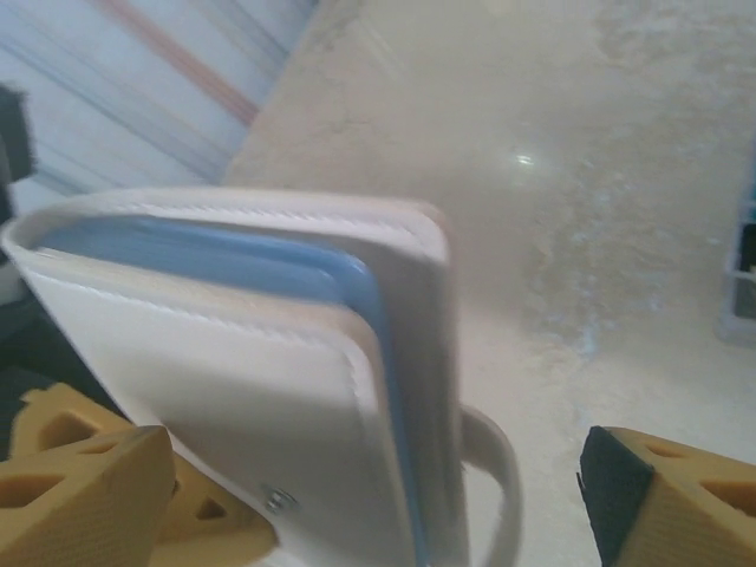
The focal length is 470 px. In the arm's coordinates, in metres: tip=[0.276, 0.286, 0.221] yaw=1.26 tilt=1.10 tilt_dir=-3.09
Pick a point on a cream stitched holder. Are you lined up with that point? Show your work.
Cream stitched holder: pixel (297, 378)
Spot straight below the gripper: (378, 448)
Error right in the picture ~ 0.013 m (as if seen from straight overhead; perspective puts the point's pixel left of the landing spot)
Error up in the picture ~ 0.002 m
Picture right, in the arm's axes = (cos(yaw), sin(yaw)) = (cos(1.26), sin(1.26)) = (0.306, 0.952)
Picture up, in the arm's axes = (-sin(yaw), cos(yaw)) = (-0.952, 0.306)
Move = error right * picture right + error up * picture up = 0.013 * (0.306, 0.952) + 0.002 * (-0.952, 0.306) = (0.002, 0.013) m
New position = tip + move = (0.276, 0.286) + (0.002, 0.013) = (0.278, 0.299) m
Length of the move = sqrt(0.002**2 + 0.013**2) = 0.013 m
Lined up (within 0.02 m)? 0.013 < 0.02, so yes
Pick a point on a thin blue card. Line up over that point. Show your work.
Thin blue card: pixel (238, 253)
Spot straight below the gripper: (378, 448)
Error right in the picture ~ 0.003 m
Error up in the picture ~ 0.022 m
Picture right, in the arm's axes = (cos(yaw), sin(yaw)) = (cos(1.26), sin(1.26)) = (0.306, 0.952)
Picture up, in the arm's axes = (-sin(yaw), cos(yaw)) = (-0.952, 0.306)
Move = error right * picture right + error up * picture up = 0.003 * (0.306, 0.952) + 0.022 * (-0.952, 0.306) = (-0.020, 0.010) m
New position = tip + move = (0.276, 0.286) + (-0.020, 0.010) = (0.256, 0.296) m
Length of the move = sqrt((-0.020)**2 + 0.010**2) = 0.022 m
Already lined up (within 0.02 m)? 0.022 >= 0.02, so no
